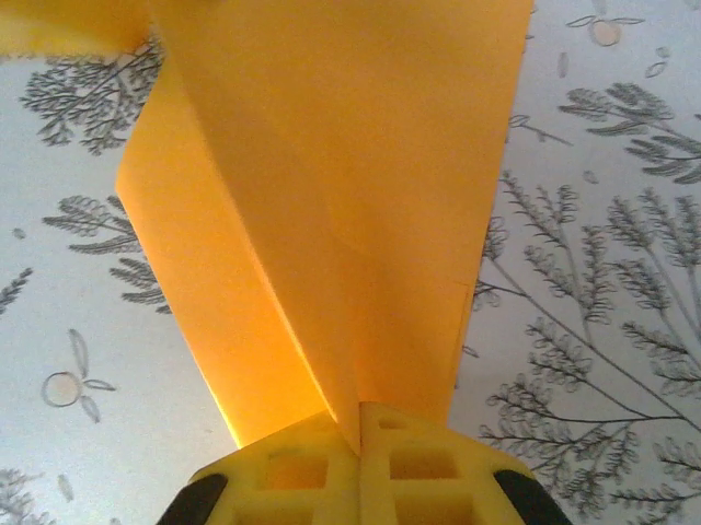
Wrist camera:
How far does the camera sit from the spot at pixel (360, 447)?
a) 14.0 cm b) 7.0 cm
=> b)
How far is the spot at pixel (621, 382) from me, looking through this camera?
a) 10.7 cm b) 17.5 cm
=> a)
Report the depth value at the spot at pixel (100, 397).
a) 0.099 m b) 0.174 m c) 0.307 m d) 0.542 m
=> a)
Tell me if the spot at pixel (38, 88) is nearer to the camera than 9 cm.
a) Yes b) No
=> b)
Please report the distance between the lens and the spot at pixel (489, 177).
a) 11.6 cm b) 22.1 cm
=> a)
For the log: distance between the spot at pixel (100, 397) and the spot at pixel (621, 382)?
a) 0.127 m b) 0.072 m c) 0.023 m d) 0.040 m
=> a)
